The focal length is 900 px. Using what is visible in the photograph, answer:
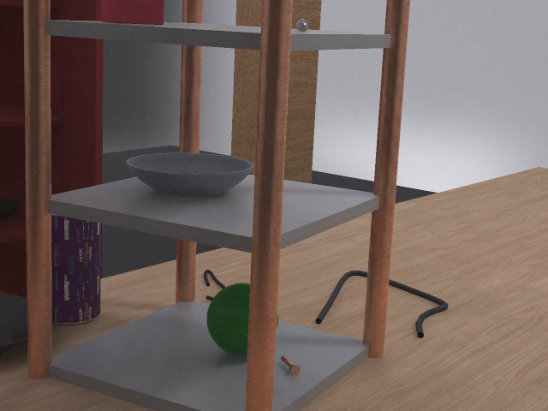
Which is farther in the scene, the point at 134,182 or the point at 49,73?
the point at 134,182

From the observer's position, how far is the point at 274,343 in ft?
2.226

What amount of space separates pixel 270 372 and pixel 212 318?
0.500 ft

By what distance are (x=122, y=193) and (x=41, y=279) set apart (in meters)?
0.102

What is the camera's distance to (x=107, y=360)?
81.6cm

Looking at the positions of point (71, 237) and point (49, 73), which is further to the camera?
point (71, 237)

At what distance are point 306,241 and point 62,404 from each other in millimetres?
627

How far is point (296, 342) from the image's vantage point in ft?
2.896

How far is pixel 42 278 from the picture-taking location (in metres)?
0.778

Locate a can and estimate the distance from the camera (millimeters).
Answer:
[75, 271], 917 millimeters

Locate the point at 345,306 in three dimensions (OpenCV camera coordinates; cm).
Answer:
(8.2, 11.5, 103.7)

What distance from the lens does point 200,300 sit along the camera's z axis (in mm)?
1031

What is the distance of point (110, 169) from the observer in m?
6.051

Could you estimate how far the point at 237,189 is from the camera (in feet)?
2.783

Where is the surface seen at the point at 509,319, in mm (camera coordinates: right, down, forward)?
(264, 129, 1016)

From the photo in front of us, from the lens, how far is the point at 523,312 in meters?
1.045

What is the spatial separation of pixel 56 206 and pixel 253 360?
22.2cm

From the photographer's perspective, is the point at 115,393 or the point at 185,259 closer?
the point at 115,393
